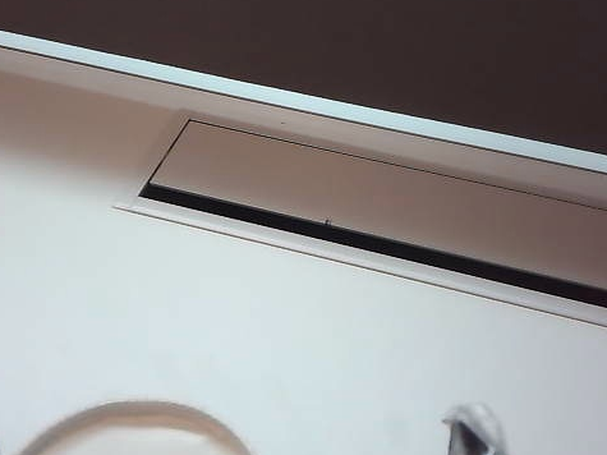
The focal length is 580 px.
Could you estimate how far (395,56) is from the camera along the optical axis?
1.325 feet

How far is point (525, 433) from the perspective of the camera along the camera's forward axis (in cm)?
28.9

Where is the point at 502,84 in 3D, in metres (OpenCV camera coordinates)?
(0.137, -0.098, 0.403)

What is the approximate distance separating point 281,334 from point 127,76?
0.908 ft

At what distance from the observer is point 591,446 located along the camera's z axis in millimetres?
289

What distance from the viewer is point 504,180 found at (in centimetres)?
42.7

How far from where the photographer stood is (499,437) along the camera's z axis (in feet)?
0.937

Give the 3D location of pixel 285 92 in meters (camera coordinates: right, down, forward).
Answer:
(-0.014, -0.108, 0.459)

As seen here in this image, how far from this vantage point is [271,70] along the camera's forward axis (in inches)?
17.00

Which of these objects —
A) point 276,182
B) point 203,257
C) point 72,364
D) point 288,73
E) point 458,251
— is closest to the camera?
point 72,364

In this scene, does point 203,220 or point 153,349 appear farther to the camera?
point 203,220

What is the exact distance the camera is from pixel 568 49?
37.8 centimetres

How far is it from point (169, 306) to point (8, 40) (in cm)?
30.9

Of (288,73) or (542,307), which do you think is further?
(288,73)

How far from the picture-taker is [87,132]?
1.358 feet

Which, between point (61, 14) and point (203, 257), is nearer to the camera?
point (203, 257)

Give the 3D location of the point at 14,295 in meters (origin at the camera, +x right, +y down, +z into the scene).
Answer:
(-0.155, 0.037, 0.309)

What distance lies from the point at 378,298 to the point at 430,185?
0.373 feet

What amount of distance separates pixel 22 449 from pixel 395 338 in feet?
0.617

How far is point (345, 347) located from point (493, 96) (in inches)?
8.44

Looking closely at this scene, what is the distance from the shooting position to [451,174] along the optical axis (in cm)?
42.5

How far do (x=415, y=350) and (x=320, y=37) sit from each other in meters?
0.224

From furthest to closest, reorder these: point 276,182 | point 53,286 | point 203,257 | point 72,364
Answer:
point 276,182
point 203,257
point 53,286
point 72,364
